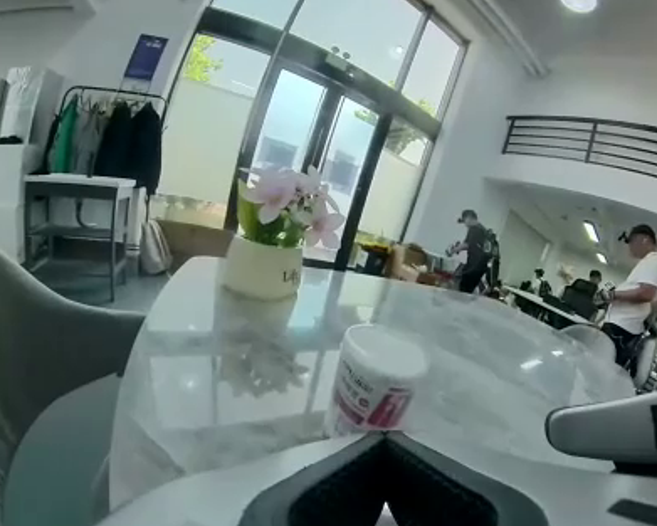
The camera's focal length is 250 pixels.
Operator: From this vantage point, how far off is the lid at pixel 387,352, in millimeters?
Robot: roughly 140 mm
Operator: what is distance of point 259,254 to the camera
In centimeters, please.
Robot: roughly 34.9 cm
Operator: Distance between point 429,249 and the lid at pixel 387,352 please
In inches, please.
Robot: roughly 158.2 in
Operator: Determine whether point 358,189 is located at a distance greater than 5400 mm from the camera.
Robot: no
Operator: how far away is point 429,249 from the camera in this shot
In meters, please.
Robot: roughly 3.839 m
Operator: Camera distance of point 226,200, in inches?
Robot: roughly 111.9 in
